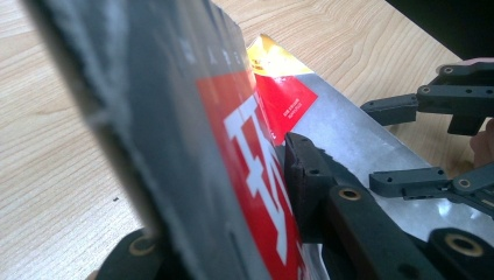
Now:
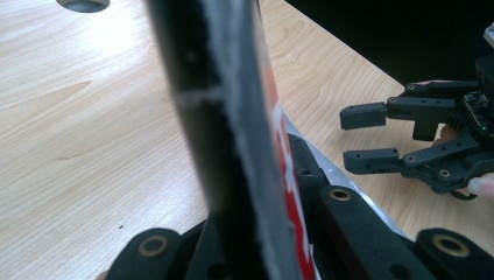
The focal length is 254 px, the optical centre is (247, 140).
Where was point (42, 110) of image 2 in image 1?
[16, 52]
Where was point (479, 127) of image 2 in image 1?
moved
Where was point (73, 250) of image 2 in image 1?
[56, 226]
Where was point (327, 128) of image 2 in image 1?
[363, 91]
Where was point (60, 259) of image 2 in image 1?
[37, 237]
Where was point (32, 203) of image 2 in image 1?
[1, 166]
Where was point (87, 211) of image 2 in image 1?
[74, 179]
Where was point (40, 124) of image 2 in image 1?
[13, 69]
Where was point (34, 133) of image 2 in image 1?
[5, 80]
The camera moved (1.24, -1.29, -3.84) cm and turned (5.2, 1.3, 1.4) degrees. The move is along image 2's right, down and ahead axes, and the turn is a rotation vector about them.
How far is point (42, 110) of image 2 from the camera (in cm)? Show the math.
Same point in image 1: (16, 52)
Lens distortion: small
Corrected for the turn = (16, 52) rotated by (-5.2, -1.3, -1.4) degrees = (10, 81)
Shift in x = 10 − 42 = -32 px
Pixels from centre = 10 − 247 = -237 px
Depth = (focal length × move right − pixels from centre × move ahead) / shift = (254 × 1.24 − (-237) × (-3.84)) / (-32) = (314.96 − 910.08) / (-32) = -595.12 / (-32) = 18.6 cm
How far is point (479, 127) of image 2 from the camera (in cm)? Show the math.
Same point in image 1: it moved, so can't triangulate
Estimated depth ≈ 18.5 cm
